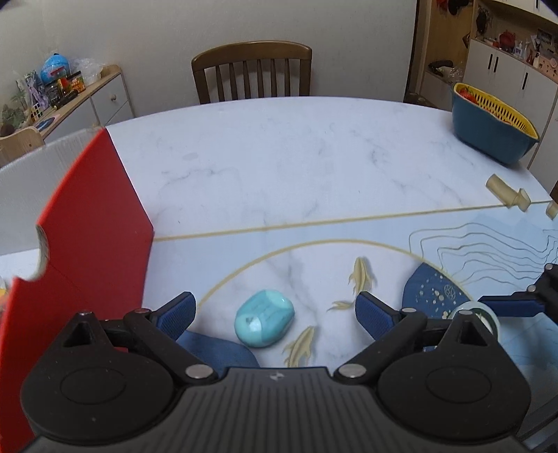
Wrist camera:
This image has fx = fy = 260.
**will need to grip the teal egg at pixel <264, 318>, how wide is it**
Approx. 0.031 metres.

